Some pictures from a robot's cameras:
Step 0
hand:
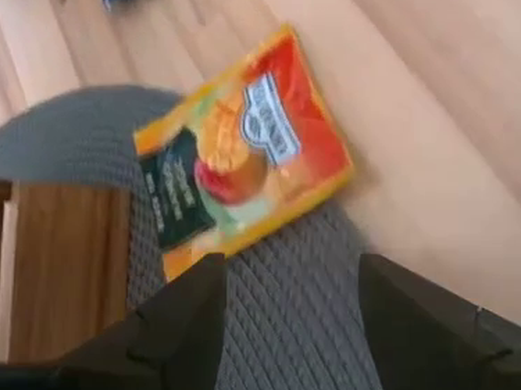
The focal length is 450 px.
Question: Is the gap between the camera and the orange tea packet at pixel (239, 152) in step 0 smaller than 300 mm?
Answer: yes

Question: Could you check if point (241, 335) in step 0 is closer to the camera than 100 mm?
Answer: no

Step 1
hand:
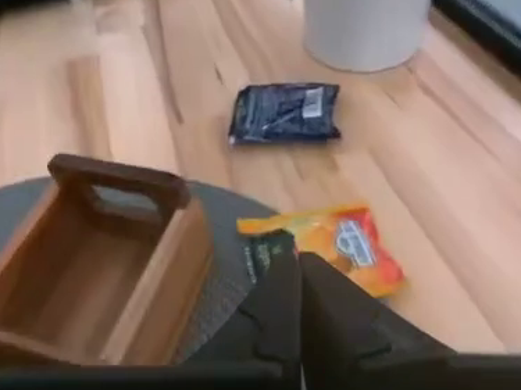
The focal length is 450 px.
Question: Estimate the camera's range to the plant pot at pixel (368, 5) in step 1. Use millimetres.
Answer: 306

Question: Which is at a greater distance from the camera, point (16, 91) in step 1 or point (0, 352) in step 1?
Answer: point (16, 91) in step 1

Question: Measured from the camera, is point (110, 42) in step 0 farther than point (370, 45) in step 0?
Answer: yes

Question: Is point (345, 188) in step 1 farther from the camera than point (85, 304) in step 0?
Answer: yes

